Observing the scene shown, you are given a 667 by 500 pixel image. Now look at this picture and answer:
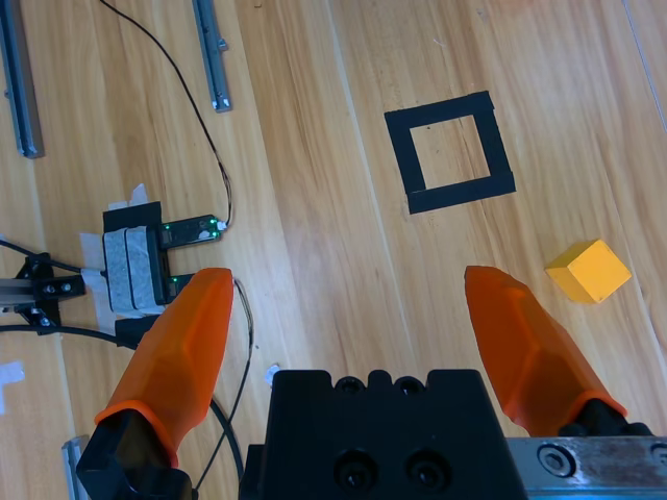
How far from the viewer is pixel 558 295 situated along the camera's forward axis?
0.371 meters

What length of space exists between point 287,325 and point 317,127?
189 millimetres

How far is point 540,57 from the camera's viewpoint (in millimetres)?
394

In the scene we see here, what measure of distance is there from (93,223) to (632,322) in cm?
50.9

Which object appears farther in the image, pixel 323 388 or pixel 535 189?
pixel 535 189

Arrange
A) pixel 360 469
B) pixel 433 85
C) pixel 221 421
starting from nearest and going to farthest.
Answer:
pixel 360 469 → pixel 221 421 → pixel 433 85

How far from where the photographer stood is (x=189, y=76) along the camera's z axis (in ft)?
1.306

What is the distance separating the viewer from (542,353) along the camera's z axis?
10.0 centimetres

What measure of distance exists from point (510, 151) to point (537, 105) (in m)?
0.054

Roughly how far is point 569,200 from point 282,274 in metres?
0.276

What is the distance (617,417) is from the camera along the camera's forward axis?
86mm

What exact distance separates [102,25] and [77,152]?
132 mm

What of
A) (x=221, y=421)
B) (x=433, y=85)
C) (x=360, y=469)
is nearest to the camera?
(x=360, y=469)

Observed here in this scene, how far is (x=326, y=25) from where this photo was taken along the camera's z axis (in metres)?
0.401

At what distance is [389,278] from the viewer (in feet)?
1.234

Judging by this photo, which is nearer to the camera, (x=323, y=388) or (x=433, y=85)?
(x=323, y=388)

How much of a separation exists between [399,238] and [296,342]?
135 millimetres

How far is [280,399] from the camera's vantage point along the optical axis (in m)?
0.077

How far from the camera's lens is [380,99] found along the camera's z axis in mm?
392

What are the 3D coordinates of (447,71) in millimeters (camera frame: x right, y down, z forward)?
(111, -182, 394)

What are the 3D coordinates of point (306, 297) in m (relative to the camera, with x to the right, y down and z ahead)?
(-0.024, 0.035, 0.376)

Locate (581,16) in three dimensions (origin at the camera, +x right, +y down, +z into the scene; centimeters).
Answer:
(24.3, -23.8, 39.7)
